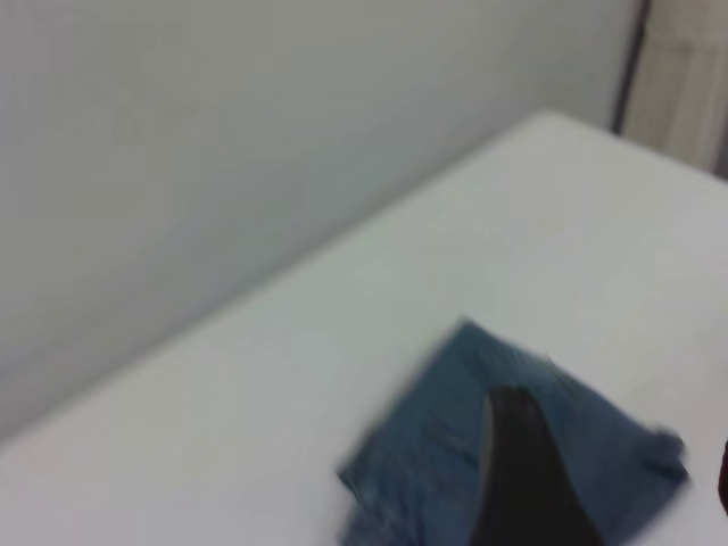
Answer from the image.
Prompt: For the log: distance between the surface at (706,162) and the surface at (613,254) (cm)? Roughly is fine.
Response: Approximately 51 cm

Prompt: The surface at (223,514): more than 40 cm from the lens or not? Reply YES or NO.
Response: YES

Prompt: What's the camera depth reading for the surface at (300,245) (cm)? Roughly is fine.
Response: Approximately 87 cm

